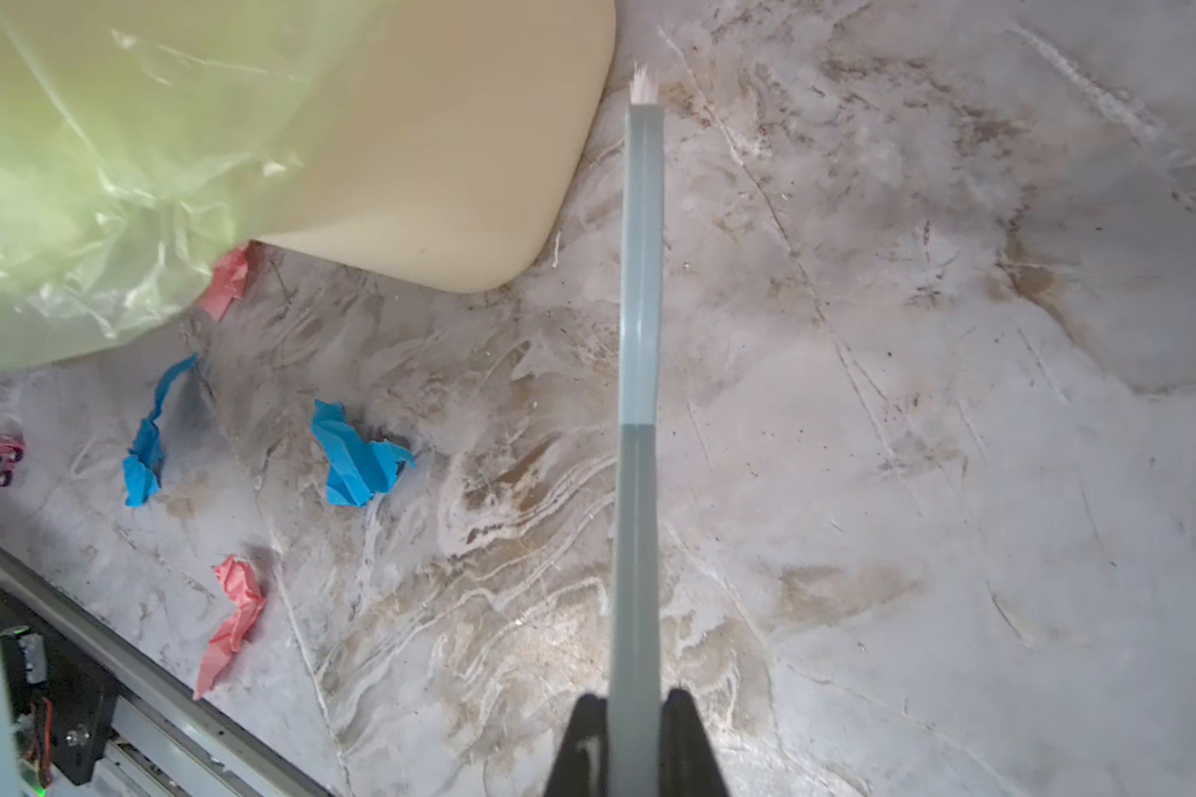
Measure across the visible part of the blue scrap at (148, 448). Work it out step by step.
Actual span ~ 10.1 cm
Endpoints: (132, 507), (172, 366)
Apparent span = sqrt((172 - 132)**2 + (507 - 366)**2) = 147 px
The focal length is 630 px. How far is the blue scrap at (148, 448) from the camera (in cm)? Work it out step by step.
Depth = focal length * actual span / apparent span = 630 * 10.1 / 147 = 43.3 cm
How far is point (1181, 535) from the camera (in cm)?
21.7
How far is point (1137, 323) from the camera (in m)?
0.228
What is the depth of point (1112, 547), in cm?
22.4
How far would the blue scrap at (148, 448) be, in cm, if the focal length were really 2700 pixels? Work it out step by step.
Depth = focal length * actual span / apparent span = 2700 * 10.1 / 147 = 185.5 cm
